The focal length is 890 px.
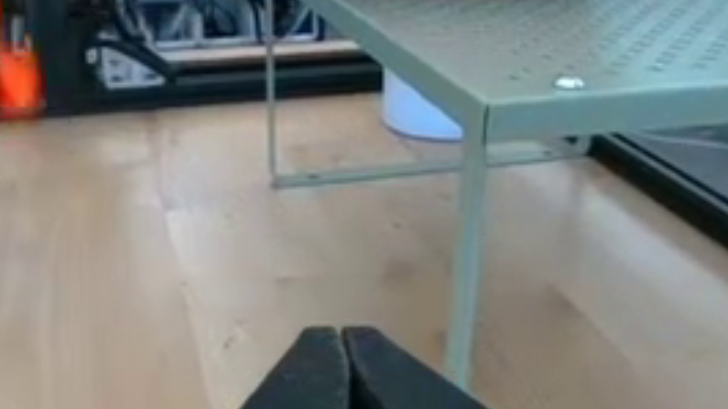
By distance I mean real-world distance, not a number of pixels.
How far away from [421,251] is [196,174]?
0.605 feet

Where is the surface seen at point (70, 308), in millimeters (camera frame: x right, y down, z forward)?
(-150, 53, 436)

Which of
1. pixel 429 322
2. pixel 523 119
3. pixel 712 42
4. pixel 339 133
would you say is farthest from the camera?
pixel 339 133

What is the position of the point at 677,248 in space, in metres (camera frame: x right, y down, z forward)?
(0.174, 0.025, 0.524)

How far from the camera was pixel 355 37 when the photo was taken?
1.173 ft

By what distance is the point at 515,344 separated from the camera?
0.426 m

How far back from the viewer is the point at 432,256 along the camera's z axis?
505 millimetres

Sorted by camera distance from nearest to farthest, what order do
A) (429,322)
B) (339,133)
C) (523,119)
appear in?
(523,119)
(429,322)
(339,133)

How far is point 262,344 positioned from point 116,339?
0.230ft

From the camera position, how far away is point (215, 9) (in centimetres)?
238.5

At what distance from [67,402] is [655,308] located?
289 mm

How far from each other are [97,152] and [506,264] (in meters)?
0.319

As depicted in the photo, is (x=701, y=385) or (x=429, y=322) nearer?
(x=701, y=385)

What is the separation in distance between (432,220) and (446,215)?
1.3 centimetres

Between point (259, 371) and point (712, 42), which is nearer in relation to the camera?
point (712, 42)

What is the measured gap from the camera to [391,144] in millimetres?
665

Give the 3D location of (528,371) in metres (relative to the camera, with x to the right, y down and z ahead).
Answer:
(0.072, 0.075, 0.406)

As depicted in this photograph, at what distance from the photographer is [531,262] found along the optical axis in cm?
50.3

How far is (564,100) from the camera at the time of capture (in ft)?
0.855

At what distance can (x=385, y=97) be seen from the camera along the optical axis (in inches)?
28.22

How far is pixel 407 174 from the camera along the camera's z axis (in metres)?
0.614

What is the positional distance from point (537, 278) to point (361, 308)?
0.327 feet

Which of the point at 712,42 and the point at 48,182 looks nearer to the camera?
the point at 712,42
